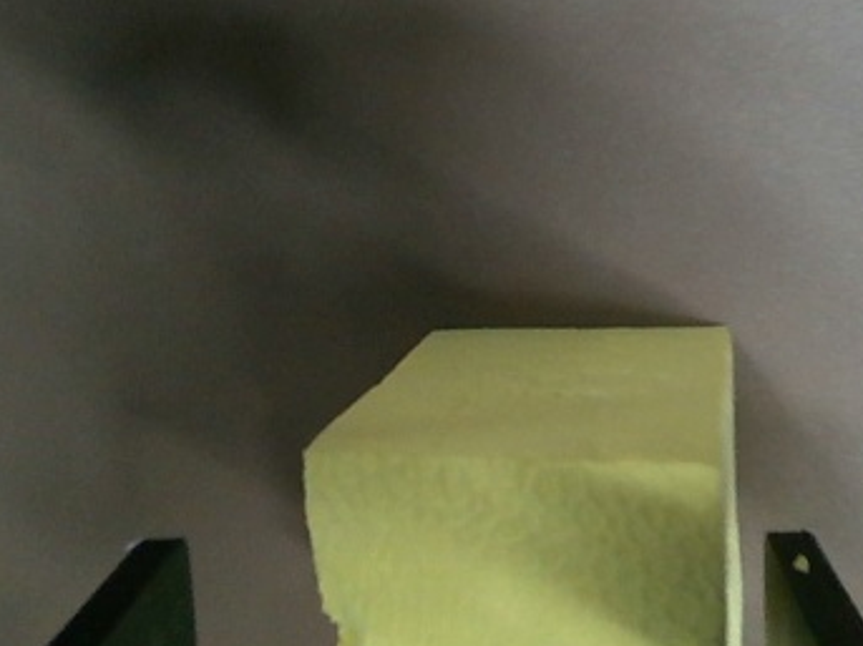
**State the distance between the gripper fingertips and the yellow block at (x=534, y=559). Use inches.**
1.7 in

